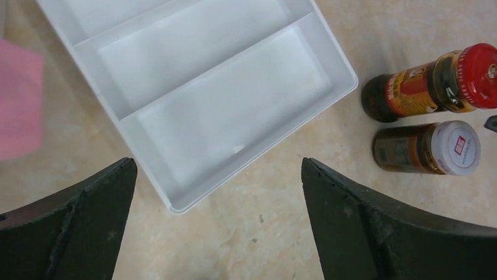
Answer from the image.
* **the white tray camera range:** 13 inches.
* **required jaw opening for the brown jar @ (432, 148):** 2 inches.
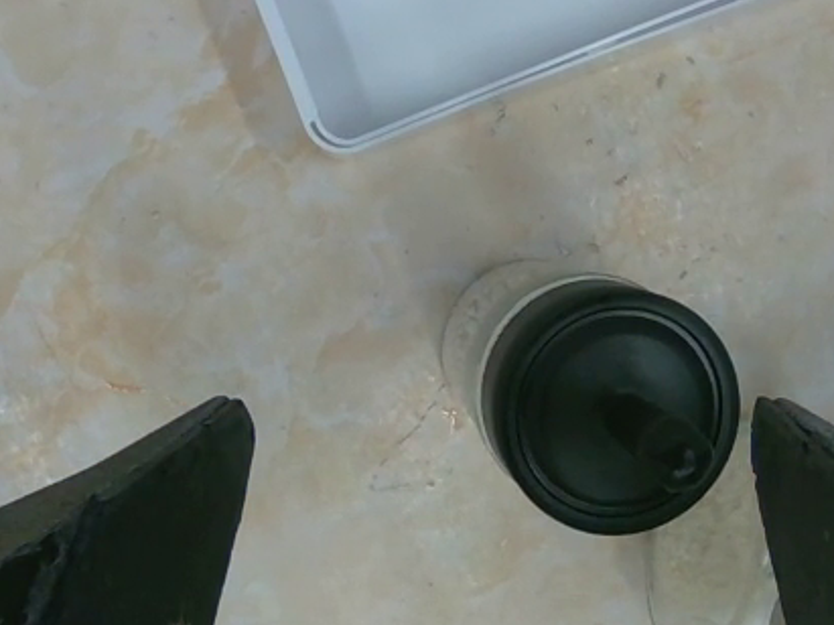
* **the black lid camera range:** 8 inches.
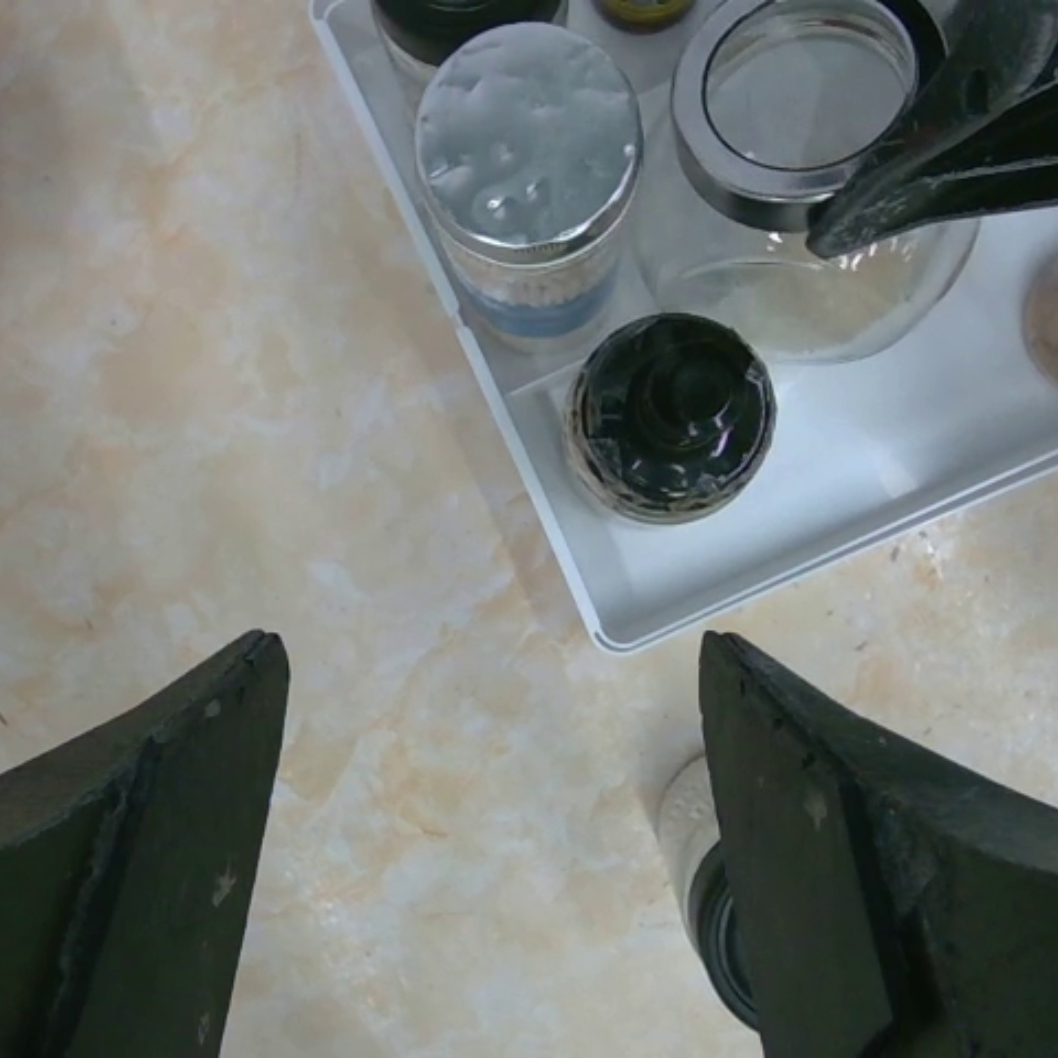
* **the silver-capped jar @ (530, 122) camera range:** 9 inches.
